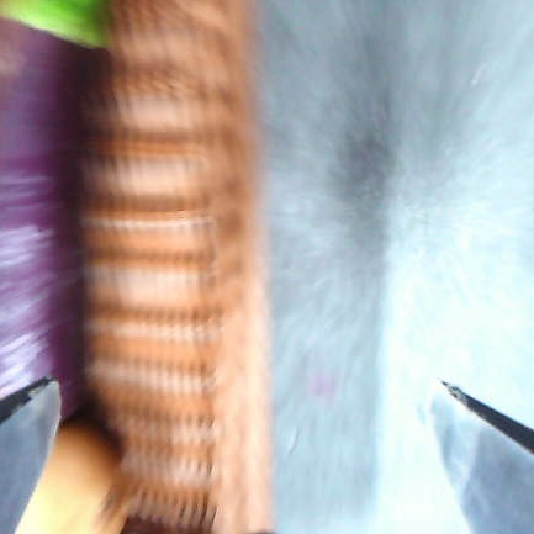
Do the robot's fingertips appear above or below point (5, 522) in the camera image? Above
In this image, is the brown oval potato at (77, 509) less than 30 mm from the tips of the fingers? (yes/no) No
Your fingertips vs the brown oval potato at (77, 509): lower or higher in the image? Higher
